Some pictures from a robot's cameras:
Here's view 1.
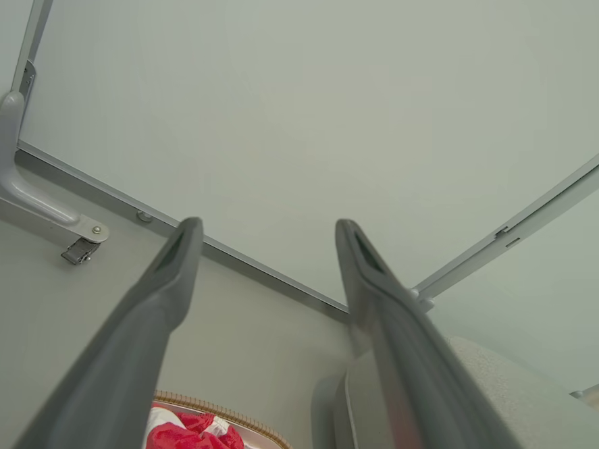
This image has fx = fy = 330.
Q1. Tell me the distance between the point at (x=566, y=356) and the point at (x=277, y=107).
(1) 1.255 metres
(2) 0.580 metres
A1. (1)

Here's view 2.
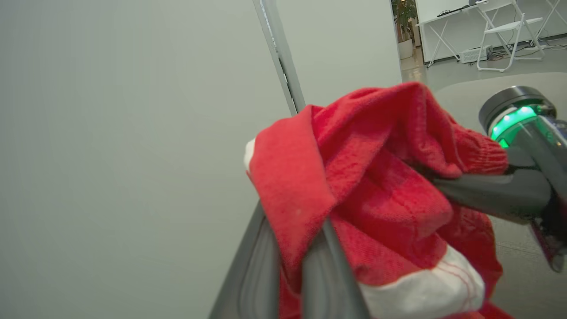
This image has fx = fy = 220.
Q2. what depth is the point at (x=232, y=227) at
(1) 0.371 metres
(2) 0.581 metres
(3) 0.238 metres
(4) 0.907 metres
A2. (2)

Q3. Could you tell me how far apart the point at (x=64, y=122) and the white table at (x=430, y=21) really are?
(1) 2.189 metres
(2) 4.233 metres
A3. (2)

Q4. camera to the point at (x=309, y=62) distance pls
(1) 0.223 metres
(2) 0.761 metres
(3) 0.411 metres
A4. (2)

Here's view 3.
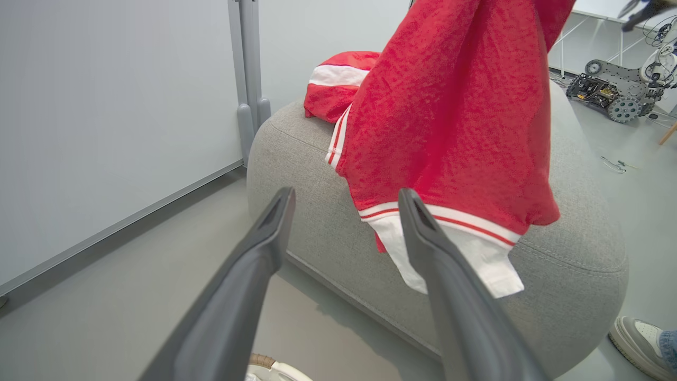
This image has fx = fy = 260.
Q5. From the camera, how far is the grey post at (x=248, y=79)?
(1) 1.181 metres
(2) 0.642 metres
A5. (2)

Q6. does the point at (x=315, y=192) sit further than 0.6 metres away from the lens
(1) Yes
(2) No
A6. (2)

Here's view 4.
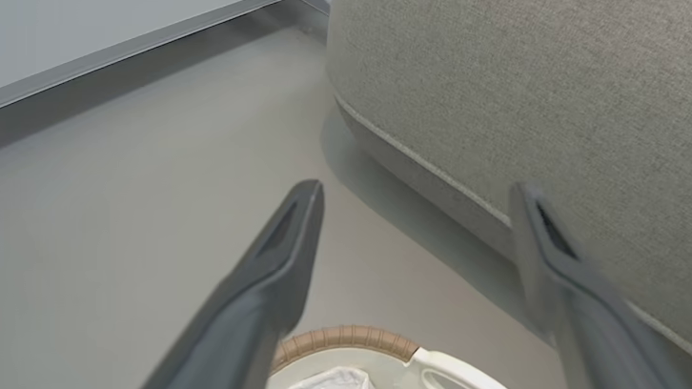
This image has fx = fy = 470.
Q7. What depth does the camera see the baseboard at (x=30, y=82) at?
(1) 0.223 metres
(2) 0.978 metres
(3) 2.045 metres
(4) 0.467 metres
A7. (4)

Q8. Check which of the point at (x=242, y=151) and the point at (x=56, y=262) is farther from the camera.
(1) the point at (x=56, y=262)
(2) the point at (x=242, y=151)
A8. (2)

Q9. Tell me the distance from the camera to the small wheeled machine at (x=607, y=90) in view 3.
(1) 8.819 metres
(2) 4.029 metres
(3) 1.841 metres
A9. (3)

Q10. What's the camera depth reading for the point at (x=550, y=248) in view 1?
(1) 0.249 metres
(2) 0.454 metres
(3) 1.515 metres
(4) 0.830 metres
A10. (4)

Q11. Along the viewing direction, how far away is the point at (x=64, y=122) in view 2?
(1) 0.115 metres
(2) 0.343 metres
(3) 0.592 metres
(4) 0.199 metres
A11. (2)

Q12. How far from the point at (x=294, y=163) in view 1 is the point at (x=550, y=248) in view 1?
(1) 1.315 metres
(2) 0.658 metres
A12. (2)

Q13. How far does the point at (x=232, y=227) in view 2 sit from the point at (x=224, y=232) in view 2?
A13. 0.024 metres

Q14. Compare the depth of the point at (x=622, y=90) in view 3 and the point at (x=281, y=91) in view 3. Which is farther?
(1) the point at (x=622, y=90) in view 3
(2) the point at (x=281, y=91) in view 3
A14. (1)

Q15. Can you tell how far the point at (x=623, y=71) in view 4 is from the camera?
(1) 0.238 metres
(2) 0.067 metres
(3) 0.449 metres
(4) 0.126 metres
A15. (1)

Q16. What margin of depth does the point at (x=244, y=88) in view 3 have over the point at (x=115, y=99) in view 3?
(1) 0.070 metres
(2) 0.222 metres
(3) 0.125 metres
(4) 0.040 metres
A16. (2)

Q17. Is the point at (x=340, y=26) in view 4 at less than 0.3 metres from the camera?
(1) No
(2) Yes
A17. (1)

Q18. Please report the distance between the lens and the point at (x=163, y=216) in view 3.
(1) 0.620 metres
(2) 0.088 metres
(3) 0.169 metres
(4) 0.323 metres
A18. (1)

